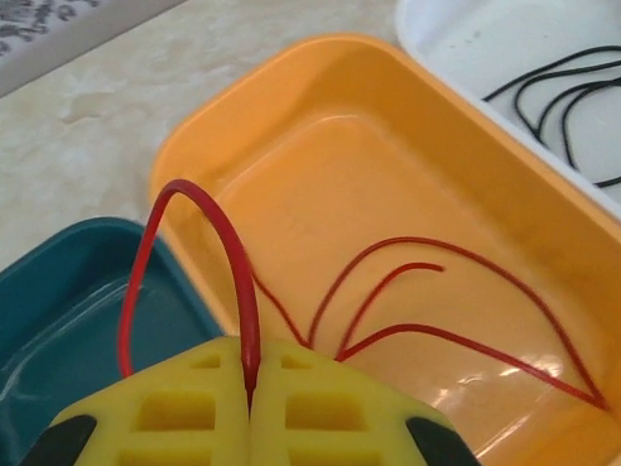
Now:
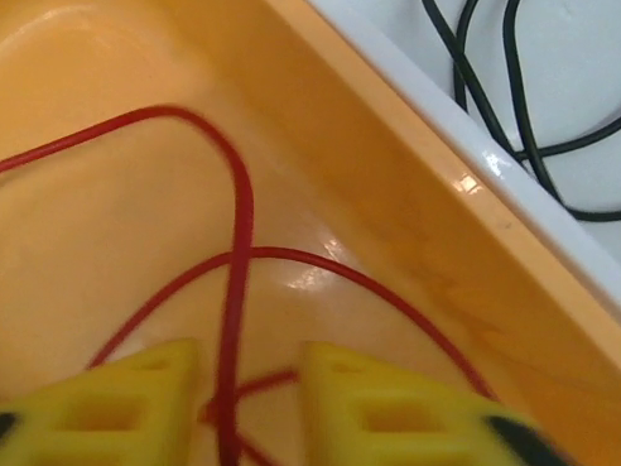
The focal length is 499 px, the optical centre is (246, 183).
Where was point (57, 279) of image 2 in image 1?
[324, 237]
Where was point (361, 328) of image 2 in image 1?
[489, 270]
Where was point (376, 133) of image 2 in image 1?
[490, 145]
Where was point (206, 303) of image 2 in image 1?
[403, 252]
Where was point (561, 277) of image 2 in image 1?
[570, 191]
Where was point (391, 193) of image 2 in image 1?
[500, 179]
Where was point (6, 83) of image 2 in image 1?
[303, 148]
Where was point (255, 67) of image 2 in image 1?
[434, 132]
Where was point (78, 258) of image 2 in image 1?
[336, 227]
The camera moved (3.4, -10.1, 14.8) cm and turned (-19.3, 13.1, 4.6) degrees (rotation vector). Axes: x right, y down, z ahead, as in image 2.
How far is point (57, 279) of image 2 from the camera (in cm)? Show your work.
Same point in image 1: (324, 237)
Lens distortion: small
With the camera's turn undone = (324, 237) rotated by (19.3, -13.1, -4.6) degrees = (206, 64)
Parallax in y = 64 − 279 = -215 px
Pixels from centre = 64 − 183 = -119 px
Depth = (focal length × move down − pixels from centre × move ahead) ÷ parallax = (499 × (-10.1) − (-119) × 14.8) ÷ (-215) = (-5039.9 − (-1761.2)) ÷ (-215) = -3278.7 ÷ (-215) = 15.2 cm
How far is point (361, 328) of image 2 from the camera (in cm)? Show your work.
Same point in image 1: (489, 270)
Lens distortion: small
With the camera's turn undone = (489, 270) rotated by (19.3, -13.1, -4.6) degrees = (359, 86)
Parallax in y = 86 − 328 = -242 px
Pixels from centre = 86 − 183 = -97 px
Depth = (focal length × move down − pixels from centre × move ahead) ÷ parallax = (499 × (-10.1) − (-97) × 14.8) ÷ (-242) = (-5039.9 − (-1435.6)) ÷ (-242) = -3604.3 ÷ (-242) = 14.9 cm
